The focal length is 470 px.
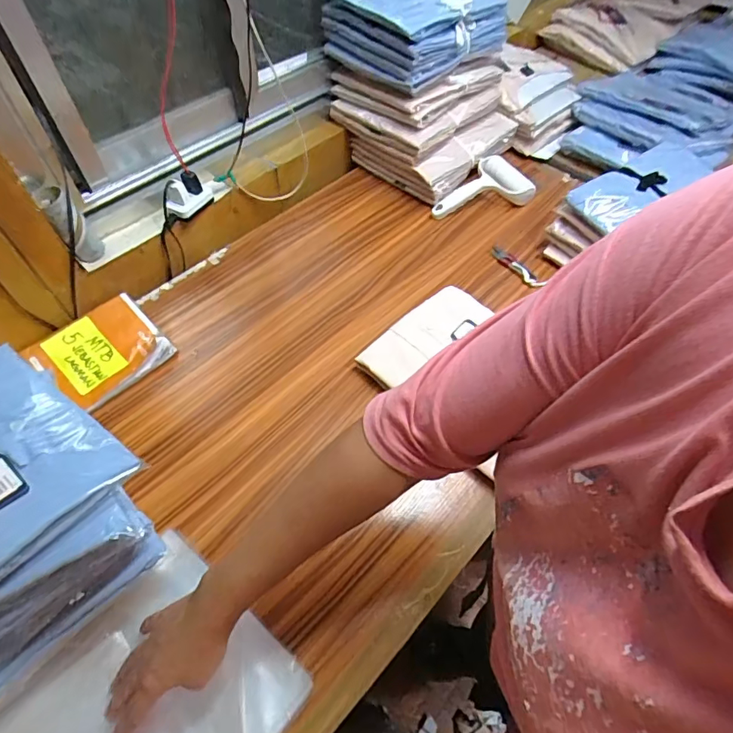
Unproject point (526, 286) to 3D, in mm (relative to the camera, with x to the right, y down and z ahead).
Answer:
(265, -132, 773)

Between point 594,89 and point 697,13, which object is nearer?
point 594,89

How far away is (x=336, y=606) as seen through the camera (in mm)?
506

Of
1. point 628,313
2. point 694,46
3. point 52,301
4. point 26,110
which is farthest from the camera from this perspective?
point 694,46

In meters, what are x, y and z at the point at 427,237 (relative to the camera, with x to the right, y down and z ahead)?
(0.109, -0.232, 0.838)

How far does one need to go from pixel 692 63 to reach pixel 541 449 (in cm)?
136.3

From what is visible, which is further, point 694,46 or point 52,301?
point 694,46

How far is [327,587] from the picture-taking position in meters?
0.516

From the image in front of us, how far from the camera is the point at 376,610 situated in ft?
1.657

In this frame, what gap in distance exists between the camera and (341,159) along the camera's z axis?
3.000 feet

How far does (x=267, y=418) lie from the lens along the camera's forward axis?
0.632 meters

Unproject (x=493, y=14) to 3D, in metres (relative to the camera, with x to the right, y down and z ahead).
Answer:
(0.224, -0.619, 0.820)

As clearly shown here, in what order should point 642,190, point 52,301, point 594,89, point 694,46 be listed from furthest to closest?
point 694,46
point 594,89
point 642,190
point 52,301

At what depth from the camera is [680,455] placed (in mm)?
201

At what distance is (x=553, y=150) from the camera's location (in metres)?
0.980

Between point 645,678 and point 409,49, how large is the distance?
81.2 cm

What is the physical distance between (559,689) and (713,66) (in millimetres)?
1452

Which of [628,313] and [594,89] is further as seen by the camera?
[594,89]

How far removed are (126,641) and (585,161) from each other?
3.550 ft

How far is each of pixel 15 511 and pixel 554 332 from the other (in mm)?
418

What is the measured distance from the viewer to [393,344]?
66.1 cm

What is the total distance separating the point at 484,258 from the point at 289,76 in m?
0.465

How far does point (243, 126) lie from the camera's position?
0.802 meters
